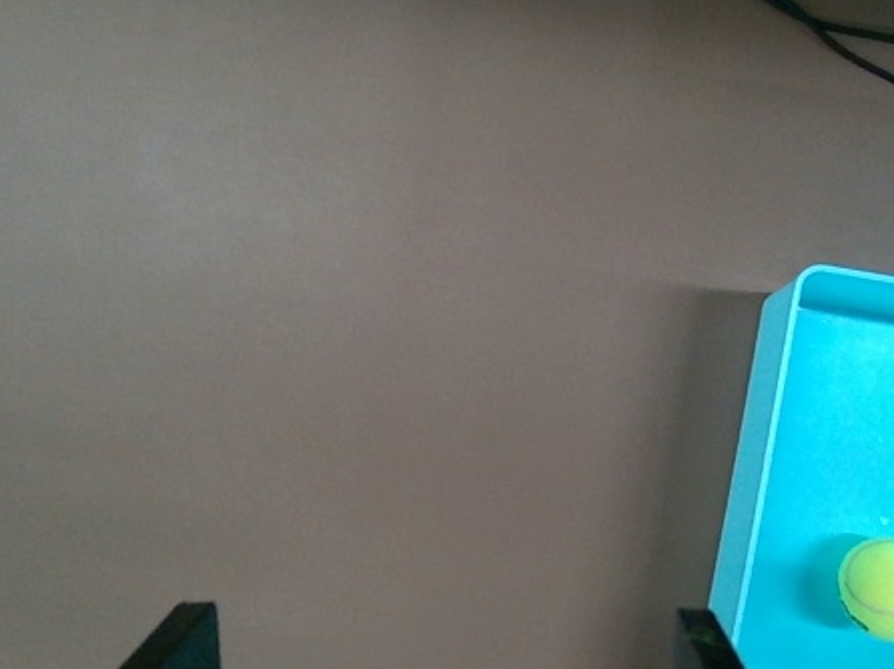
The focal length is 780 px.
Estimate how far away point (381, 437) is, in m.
0.564
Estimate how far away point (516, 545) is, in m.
0.559
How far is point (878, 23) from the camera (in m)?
0.550
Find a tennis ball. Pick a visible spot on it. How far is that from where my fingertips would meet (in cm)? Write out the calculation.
Where the fingertips would meet: at (453, 625), depth ≈ 16.4 cm
Tennis ball: at (892, 591), depth ≈ 48.4 cm
Ahead = object depth - fingertip depth = 48.4 - 16.4 = 32.0 cm
Right of the fingertips ≈ 25.5 cm
Down from the fingertips ≈ 9.7 cm
Distance = √(ahead² + right² + down²) = √(32.0² + 25.5² + 9.7²) = 42.1 cm
